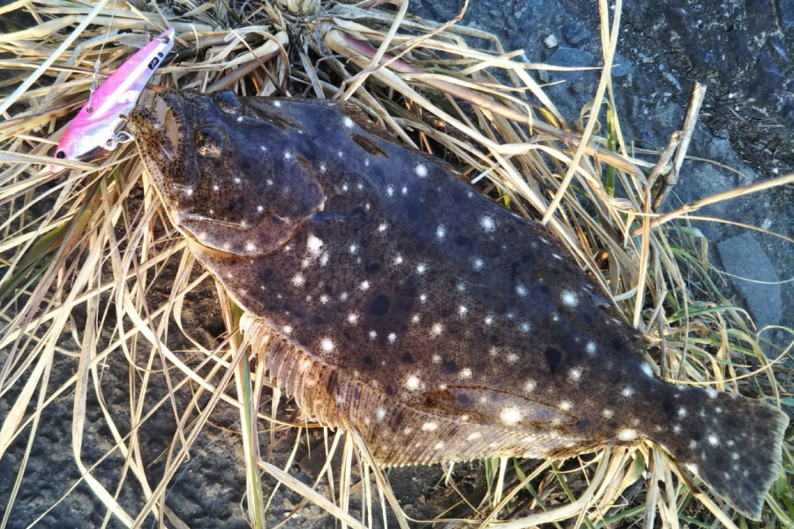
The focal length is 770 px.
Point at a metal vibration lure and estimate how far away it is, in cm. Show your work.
Location: (113, 102)
Edges: (55, 171), (173, 30)
Size in pixels = √((173 - 55)² + (171 - 30)²) = 184 px
Physical size ≈ 9.0 cm
Depth = focal length · physical size / size in pixels = 770 · 9.0 / 184 = 37.7 cm
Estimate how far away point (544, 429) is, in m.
0.374
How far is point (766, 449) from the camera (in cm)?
37.9
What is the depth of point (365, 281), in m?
0.364
